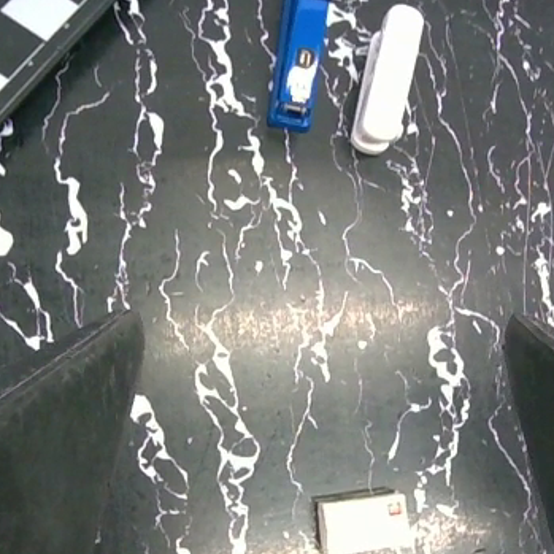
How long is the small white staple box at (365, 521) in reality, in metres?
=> I'd put the small white staple box at (365, 521) at 0.057 metres.
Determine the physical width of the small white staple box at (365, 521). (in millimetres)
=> 34 millimetres or so.
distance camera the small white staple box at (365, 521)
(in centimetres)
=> 39.2 centimetres or so.
